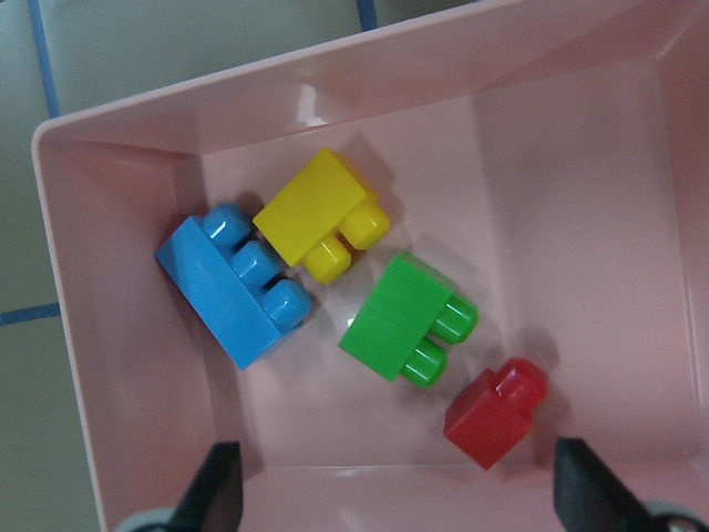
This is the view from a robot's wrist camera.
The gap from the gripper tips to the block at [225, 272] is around 19.0 centimeters.
